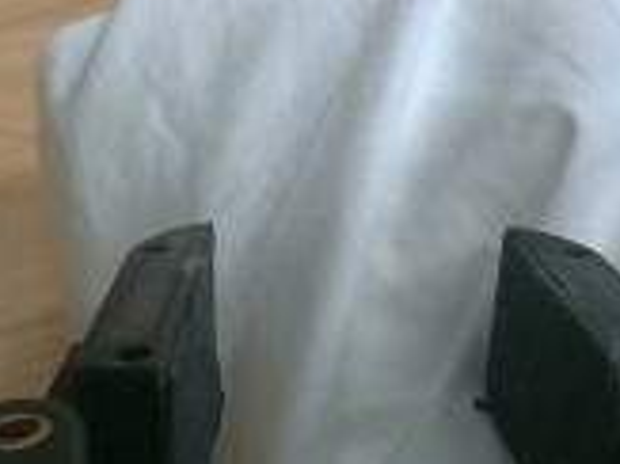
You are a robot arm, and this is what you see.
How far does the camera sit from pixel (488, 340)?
around 11.7 cm
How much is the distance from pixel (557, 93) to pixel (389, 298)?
around 4.8 cm
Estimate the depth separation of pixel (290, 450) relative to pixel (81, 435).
around 3.7 cm
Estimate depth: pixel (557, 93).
around 14.0 cm
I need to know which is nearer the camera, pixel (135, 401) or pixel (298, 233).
pixel (135, 401)
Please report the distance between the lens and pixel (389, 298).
around 12.0 cm
